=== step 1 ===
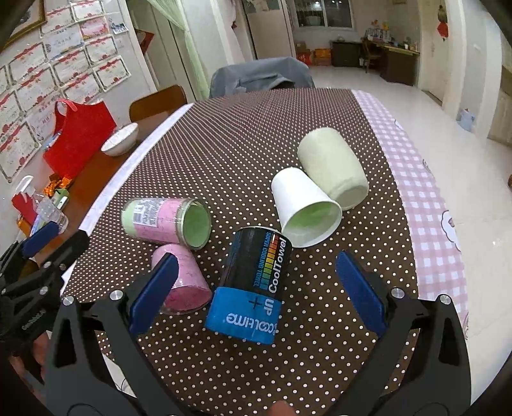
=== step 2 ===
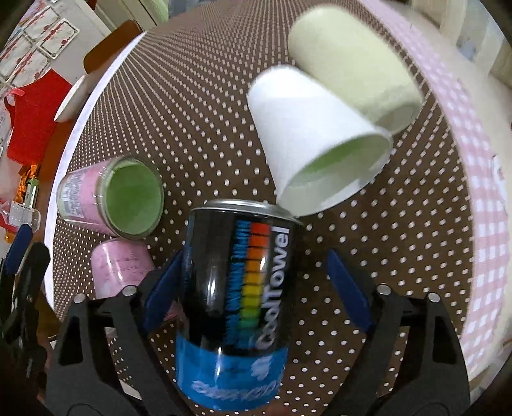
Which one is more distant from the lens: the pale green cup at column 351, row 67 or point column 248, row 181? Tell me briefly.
I think point column 248, row 181.

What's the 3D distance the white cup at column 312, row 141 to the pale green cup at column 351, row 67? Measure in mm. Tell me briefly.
Close to 66 millimeters.

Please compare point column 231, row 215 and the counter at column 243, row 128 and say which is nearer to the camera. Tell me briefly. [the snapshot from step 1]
Pretty sure it's point column 231, row 215.

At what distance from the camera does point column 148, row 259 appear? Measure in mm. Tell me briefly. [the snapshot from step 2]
Maybe 131 millimeters.

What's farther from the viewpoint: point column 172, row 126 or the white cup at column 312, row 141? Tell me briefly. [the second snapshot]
Point column 172, row 126 is the farther one.

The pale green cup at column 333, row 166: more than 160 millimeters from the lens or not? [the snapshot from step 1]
Yes.

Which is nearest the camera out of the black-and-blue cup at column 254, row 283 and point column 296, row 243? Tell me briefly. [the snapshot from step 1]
Going with the black-and-blue cup at column 254, row 283.

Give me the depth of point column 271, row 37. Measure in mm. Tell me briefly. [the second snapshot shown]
About 194 millimeters from the camera.

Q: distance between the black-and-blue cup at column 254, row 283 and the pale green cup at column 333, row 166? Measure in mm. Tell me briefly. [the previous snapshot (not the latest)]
I'd say 163 millimeters.

